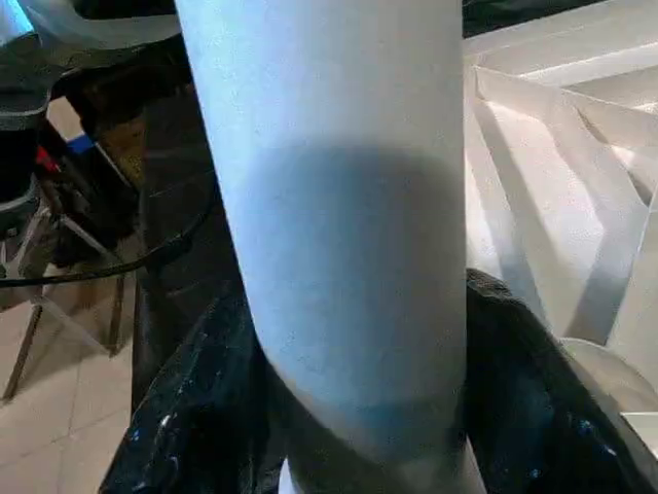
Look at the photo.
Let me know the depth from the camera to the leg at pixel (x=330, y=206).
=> 6.0 cm.
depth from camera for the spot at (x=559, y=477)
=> 6.1 cm.
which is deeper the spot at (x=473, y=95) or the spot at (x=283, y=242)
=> The spot at (x=473, y=95).
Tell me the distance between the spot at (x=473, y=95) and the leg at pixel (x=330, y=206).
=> 46.7 cm.
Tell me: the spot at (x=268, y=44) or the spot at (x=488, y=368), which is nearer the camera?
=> The spot at (x=268, y=44).
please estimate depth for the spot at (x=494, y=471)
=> 7.6 cm.
